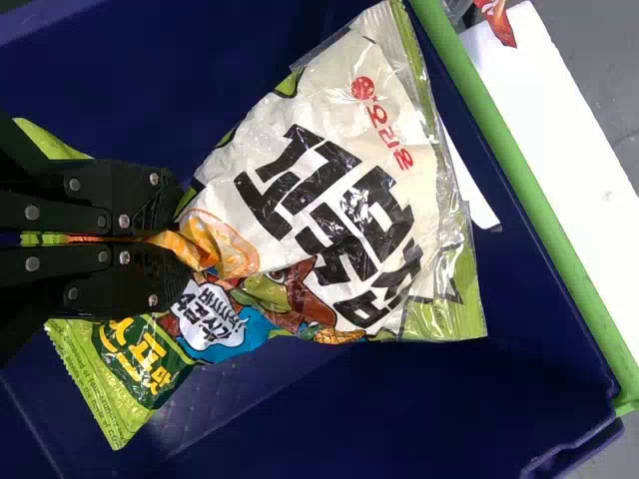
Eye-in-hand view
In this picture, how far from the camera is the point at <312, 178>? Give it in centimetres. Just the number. 14.5
